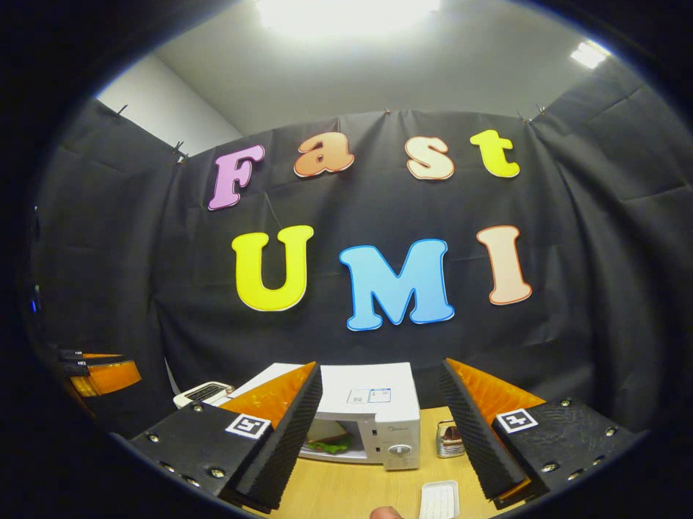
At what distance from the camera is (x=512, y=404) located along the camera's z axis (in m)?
0.07

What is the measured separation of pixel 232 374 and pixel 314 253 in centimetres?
60.5

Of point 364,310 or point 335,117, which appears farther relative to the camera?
point 335,117

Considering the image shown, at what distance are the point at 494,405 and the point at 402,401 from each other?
14.89 inches

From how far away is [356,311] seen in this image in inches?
27.77

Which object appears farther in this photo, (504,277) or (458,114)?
(458,114)

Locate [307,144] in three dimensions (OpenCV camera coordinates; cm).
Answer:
(-17.2, -52.7, 84.6)

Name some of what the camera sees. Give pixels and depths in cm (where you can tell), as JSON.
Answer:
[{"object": "metal holder", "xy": [451, 438]}, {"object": "white ridged tray", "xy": [440, 501]}, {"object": "microwave oven", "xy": [375, 415], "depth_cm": 32.2}, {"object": "wooden table", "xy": [347, 497]}]

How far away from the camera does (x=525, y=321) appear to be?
23.54 inches

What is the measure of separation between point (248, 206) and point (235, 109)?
1639 millimetres

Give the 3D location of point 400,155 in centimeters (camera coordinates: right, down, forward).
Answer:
(19.2, -45.4, 79.8)

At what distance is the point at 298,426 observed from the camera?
0.272ft

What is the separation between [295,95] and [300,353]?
6.953 ft

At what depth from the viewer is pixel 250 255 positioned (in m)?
0.78

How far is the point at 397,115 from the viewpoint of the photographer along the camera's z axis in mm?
857

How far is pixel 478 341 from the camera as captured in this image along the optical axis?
62.0cm

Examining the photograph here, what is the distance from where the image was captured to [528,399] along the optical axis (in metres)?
0.07
